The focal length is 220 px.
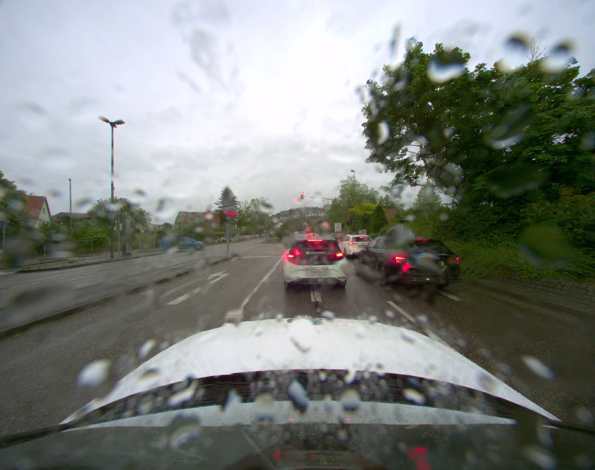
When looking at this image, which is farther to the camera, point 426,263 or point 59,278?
point 59,278

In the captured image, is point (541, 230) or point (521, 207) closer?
point (541, 230)

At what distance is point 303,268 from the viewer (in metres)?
5.85

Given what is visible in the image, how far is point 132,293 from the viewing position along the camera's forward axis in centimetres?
596

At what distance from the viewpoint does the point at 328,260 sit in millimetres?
5854

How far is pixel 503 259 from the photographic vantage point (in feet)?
21.9

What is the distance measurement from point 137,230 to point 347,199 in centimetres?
4032

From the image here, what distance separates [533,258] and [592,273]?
1.07 meters

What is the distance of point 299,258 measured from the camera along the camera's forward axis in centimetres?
593

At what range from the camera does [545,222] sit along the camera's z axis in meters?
6.57

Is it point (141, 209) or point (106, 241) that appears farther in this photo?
point (141, 209)

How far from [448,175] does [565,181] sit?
4.07 m

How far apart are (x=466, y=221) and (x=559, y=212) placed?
3.31 m

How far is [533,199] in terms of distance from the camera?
7.68 meters

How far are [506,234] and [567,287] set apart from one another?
12.4ft

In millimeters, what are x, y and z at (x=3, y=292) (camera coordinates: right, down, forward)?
(-8758, 1718, 6546)

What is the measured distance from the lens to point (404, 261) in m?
5.58

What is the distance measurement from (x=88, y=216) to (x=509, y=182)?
9049cm

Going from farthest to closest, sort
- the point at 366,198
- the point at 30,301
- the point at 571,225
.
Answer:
the point at 366,198, the point at 571,225, the point at 30,301

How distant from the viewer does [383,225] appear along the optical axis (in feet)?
70.2

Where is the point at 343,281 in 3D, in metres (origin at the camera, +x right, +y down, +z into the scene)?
(1.12, 1.26, 5.91)

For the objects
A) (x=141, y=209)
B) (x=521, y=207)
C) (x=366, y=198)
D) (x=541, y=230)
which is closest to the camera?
(x=541, y=230)

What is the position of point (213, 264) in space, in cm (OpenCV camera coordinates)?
(-447, 154, 1129)
